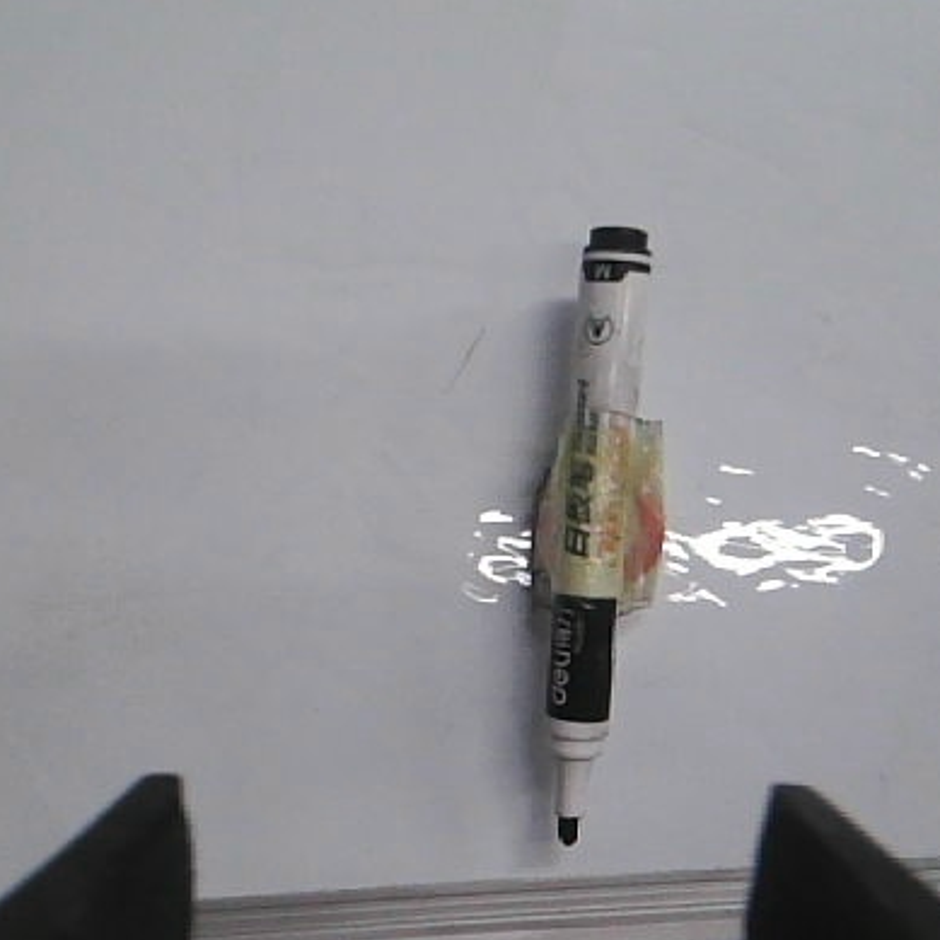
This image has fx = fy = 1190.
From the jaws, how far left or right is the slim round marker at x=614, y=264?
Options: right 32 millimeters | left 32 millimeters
right 32 millimeters
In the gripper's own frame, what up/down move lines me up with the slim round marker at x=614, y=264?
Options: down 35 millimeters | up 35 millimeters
up 35 millimeters
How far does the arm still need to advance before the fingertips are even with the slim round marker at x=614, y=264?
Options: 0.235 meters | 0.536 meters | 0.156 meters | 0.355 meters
0.156 meters
